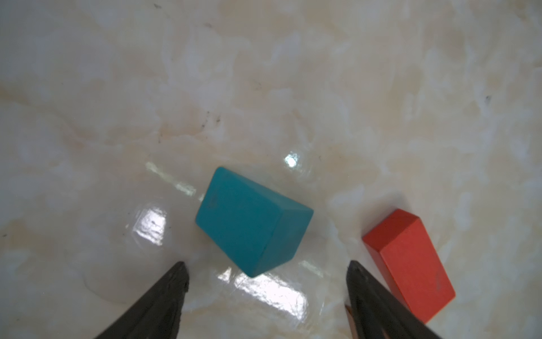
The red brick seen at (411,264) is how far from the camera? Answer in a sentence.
Relative to the camera, the red brick seen at (411,264) sits at a depth of 4.1 in.
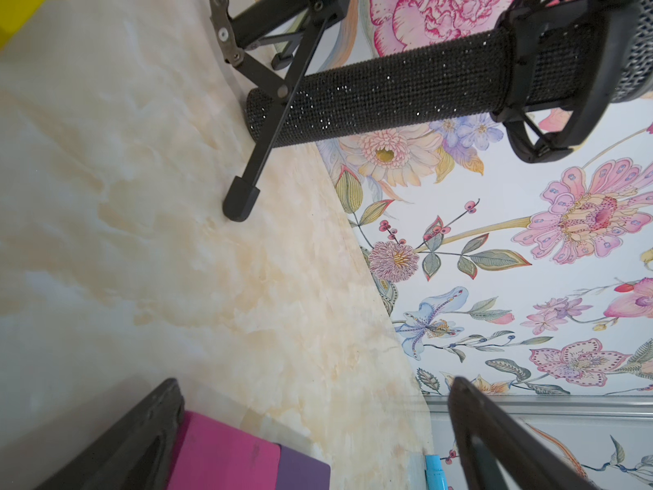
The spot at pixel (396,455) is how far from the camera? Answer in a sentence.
Relative to the camera, the spot at pixel (396,455) sits at a depth of 14.0 in.
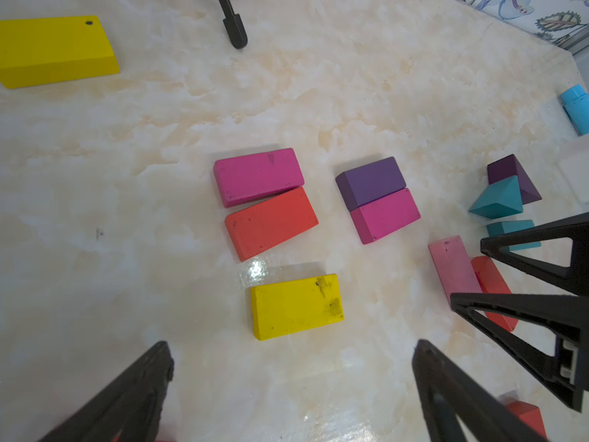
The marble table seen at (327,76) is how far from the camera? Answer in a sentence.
Relative to the camera, the marble table seen at (327,76) sits at a depth of 9.4 in.
